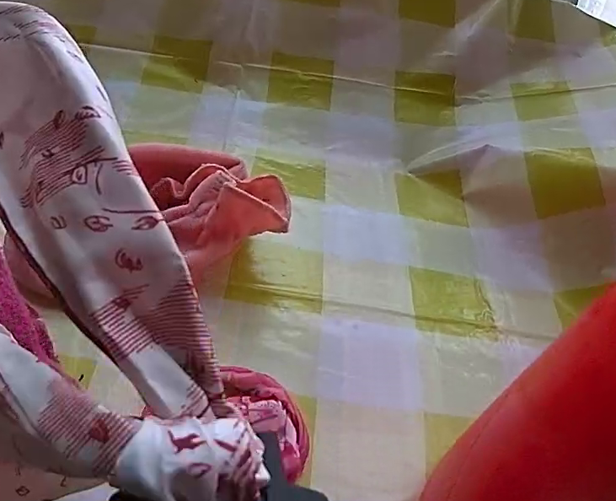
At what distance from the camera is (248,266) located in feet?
1.02

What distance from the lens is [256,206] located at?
269 mm

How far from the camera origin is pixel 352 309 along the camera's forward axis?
298 mm

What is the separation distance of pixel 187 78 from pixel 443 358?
12.61 inches

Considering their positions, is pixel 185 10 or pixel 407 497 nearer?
pixel 407 497

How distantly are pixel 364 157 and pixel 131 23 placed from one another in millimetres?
246

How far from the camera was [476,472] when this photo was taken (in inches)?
6.47

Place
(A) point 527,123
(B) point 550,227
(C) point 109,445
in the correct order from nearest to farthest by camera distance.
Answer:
(C) point 109,445, (B) point 550,227, (A) point 527,123

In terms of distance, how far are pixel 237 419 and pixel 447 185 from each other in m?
0.35

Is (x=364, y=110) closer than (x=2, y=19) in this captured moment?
No

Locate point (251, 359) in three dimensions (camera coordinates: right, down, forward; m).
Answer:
(-0.028, 0.056, 0.260)

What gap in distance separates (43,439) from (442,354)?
24.0 centimetres

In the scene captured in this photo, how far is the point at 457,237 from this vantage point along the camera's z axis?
0.37 meters

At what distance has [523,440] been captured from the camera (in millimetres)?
142

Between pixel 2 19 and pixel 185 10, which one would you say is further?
pixel 185 10

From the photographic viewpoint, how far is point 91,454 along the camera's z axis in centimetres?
8.1

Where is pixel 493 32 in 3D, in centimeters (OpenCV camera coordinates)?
(18.4, -21.1, 44.8)

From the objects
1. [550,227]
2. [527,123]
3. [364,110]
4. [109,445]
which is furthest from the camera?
[364,110]

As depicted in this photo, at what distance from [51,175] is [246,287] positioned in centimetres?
20.4

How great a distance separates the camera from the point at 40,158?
0.10 m

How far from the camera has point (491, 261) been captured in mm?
356

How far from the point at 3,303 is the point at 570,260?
35.8 centimetres

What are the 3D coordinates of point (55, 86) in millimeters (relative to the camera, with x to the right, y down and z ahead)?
(-53, -37, 100)
